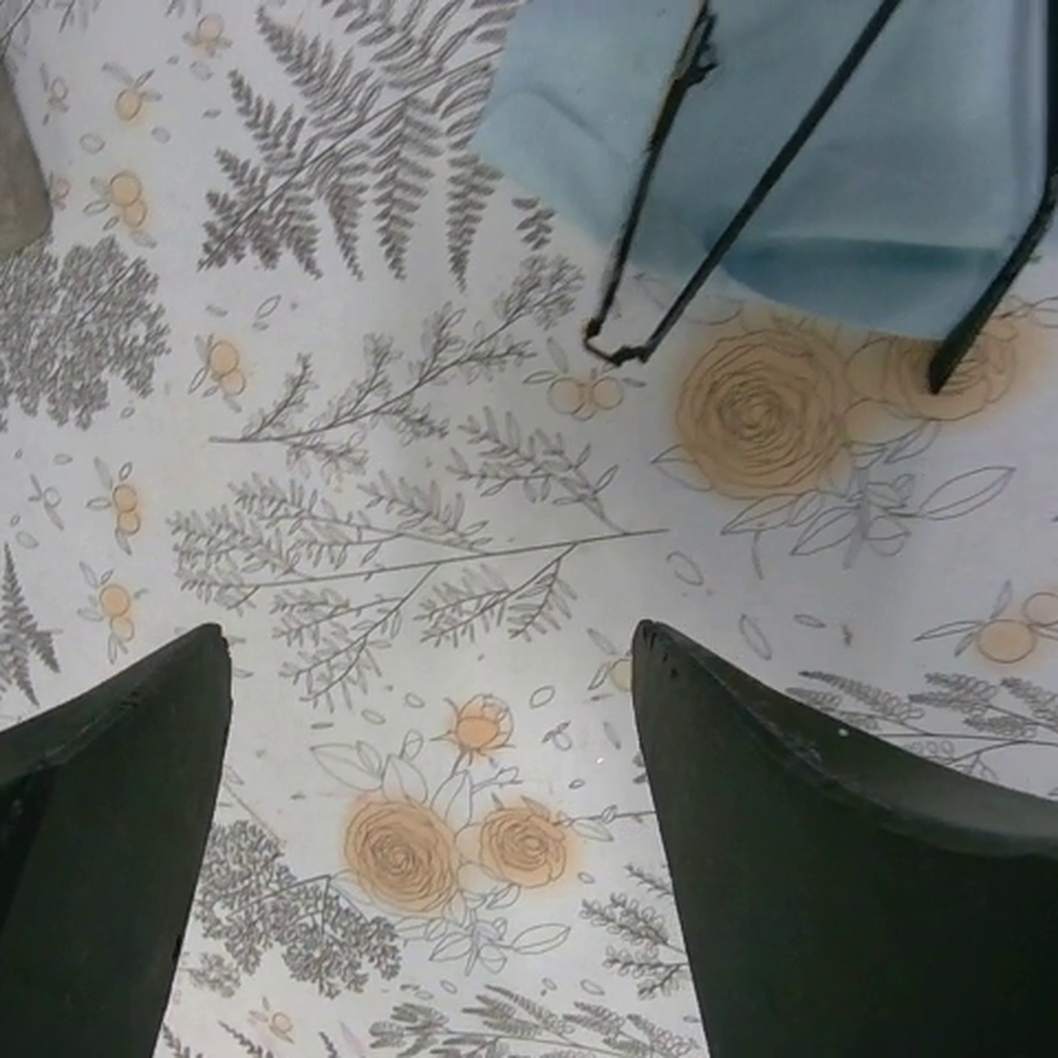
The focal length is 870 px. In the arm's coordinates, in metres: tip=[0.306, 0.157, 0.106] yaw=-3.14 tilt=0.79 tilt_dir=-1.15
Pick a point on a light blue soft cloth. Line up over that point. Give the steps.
Light blue soft cloth: at (909, 197)
Spot straight below the gripper: (563, 556)
Gap right in the image ≈ 0.077 m
Gap up in the image ≈ 0.086 m
Image right, in the arm's axes = (cos(yaw), sin(yaw)) = (cos(-3.14), sin(-3.14)) = (-1.000, -0.002)
Image up, in the arm's axes = (-sin(yaw), cos(yaw)) = (0.002, -1.000)
Move = gap right · image right + gap up · image up = 0.077 · (-1.000, -0.002) + 0.086 · (0.002, -1.000) = (-0.077, -0.086) m
Goal = tip + move = (0.306, 0.157) + (-0.077, -0.086) = (0.229, 0.071) m
Length of the move = √((-0.077)² + (-0.086)²) = 0.115 m
Lined up before the move (within 0.02 m)? 0.115 ≥ 0.02, so no
